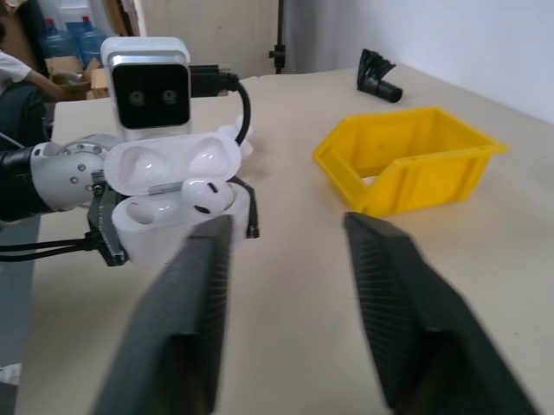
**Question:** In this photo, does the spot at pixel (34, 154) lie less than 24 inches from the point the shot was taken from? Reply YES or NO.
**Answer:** YES.

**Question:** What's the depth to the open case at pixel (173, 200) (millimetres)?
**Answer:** 153 millimetres.

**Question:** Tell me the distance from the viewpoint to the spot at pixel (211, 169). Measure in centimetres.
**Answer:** 15.9 centimetres.

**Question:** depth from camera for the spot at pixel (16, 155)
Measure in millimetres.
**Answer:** 267 millimetres.

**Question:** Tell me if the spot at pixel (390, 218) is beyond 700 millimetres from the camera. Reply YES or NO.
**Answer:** NO.

